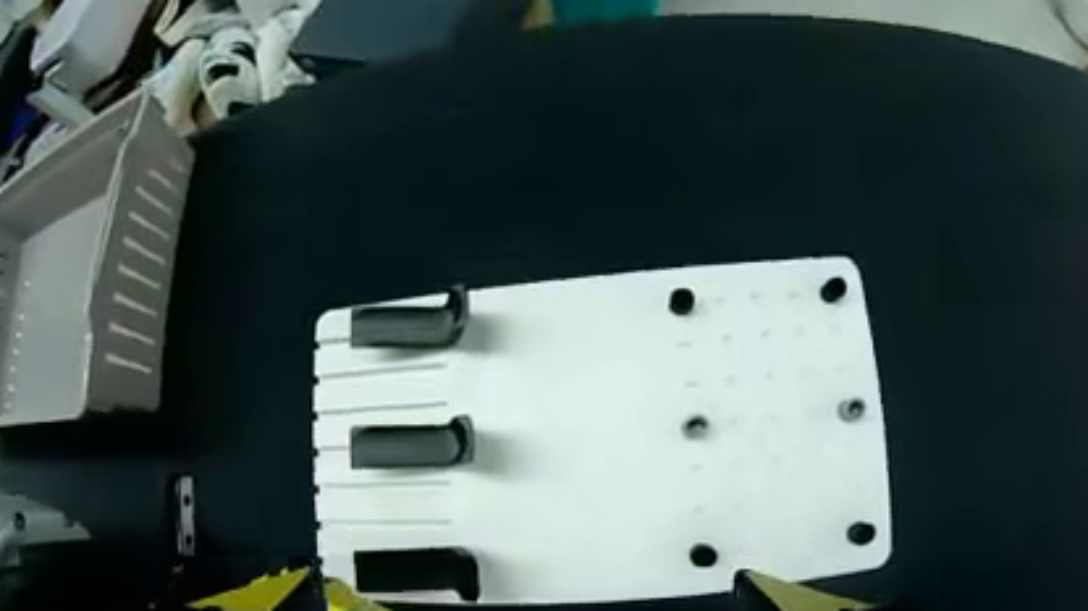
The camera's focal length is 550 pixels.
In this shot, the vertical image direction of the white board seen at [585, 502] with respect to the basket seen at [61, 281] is down.
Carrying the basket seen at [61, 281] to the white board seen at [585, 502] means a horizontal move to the right in the frame.
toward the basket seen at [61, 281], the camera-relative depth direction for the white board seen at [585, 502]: farther
